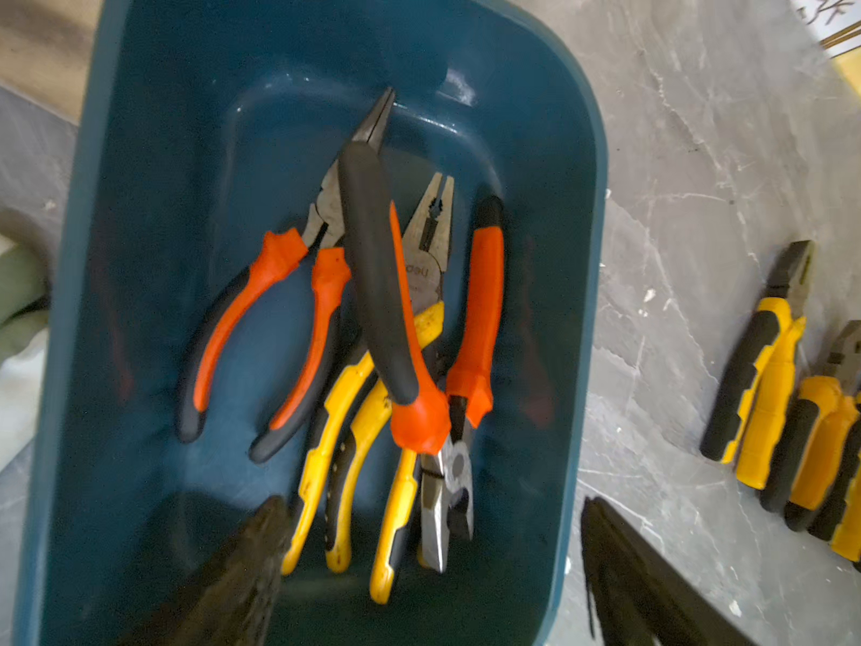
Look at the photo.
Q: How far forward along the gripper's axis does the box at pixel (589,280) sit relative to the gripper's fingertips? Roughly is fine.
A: Roughly 0.07 meters ahead of the tips.
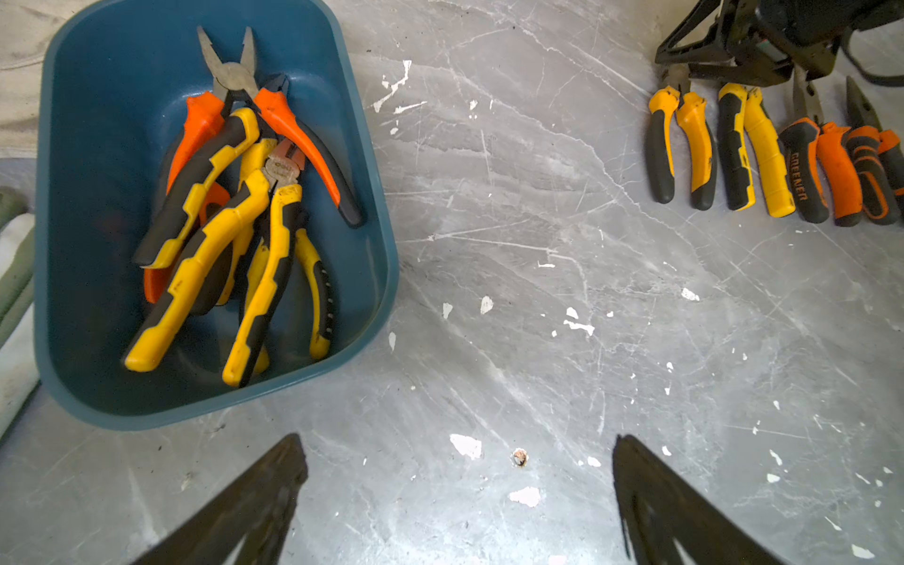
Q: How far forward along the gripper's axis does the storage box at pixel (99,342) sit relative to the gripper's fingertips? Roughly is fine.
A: Roughly 0.07 meters ahead of the tips.
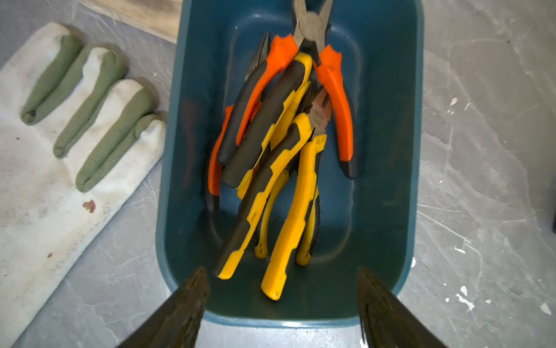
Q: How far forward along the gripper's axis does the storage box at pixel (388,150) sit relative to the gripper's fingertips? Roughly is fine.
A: Roughly 0.08 meters ahead of the tips.
